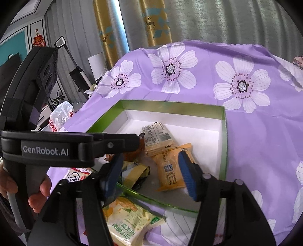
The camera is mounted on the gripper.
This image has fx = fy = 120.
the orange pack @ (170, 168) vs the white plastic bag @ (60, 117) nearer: The orange pack
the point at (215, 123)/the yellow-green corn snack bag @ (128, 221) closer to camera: The yellow-green corn snack bag @ (128, 221)
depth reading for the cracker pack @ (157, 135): 23.7 centimetres
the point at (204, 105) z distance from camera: 22.0 centimetres
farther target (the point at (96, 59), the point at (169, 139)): The point at (96, 59)
